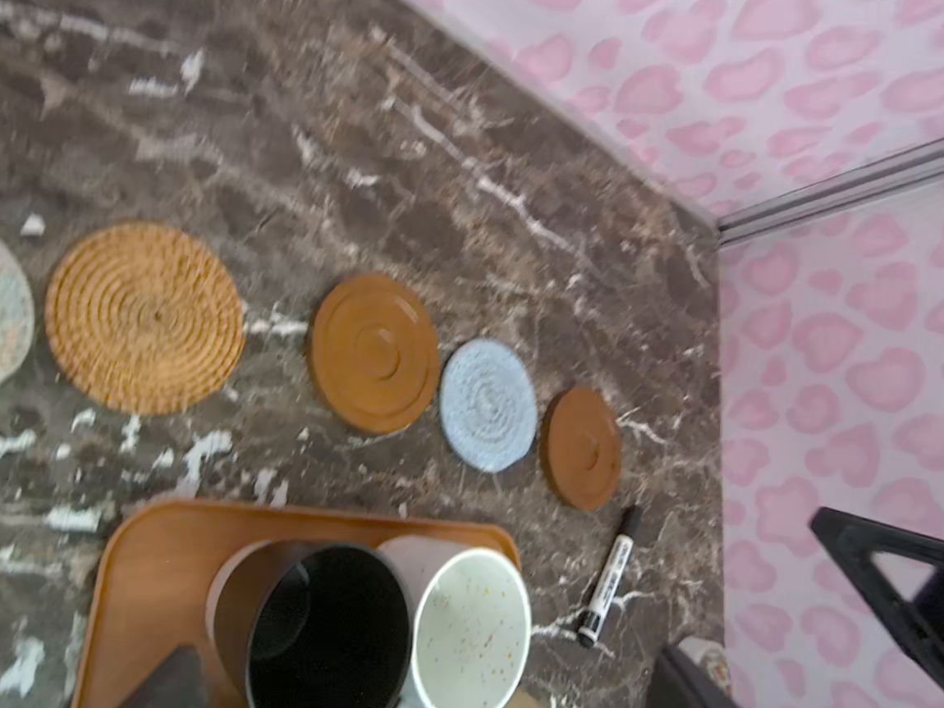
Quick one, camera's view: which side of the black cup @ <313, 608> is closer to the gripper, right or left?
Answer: right
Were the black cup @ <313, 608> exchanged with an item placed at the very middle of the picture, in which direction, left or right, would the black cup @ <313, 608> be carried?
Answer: right
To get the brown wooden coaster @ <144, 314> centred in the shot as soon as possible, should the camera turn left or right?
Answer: left
